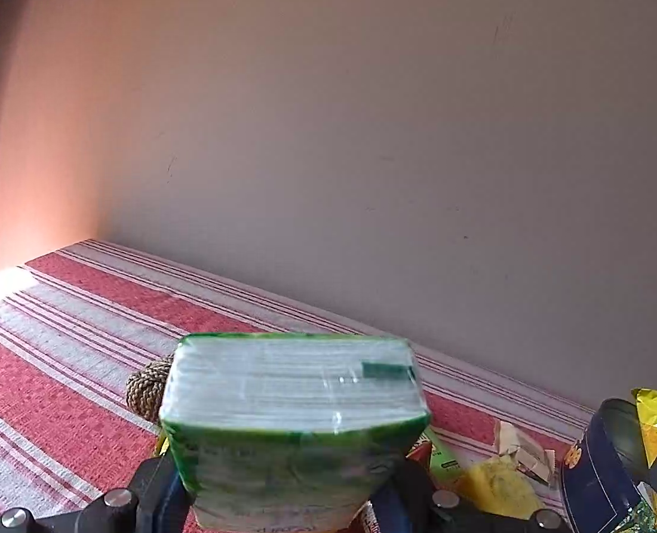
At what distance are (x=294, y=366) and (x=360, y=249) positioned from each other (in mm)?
356

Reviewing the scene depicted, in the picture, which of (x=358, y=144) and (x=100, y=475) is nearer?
(x=100, y=475)

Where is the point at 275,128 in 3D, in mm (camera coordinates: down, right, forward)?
(-163, -56, 403)

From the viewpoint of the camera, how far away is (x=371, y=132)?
0.389 metres

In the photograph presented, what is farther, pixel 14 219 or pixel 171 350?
pixel 14 219

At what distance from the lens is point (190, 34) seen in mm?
385

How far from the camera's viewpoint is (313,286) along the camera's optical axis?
1.447 ft

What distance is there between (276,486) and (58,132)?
0.615 metres

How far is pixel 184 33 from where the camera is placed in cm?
38.5

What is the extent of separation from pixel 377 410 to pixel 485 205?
0.375m

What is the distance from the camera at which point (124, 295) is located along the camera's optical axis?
1.070 feet

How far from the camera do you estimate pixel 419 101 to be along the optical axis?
0.371 metres

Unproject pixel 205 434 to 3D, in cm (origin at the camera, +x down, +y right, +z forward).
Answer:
(3.0, -2.2, 5.8)

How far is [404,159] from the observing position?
390 mm

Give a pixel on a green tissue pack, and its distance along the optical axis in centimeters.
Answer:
[293,429], 6.0 centimeters

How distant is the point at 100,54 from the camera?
0.403m

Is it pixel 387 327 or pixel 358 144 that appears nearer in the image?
pixel 358 144

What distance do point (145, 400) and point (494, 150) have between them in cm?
40.5
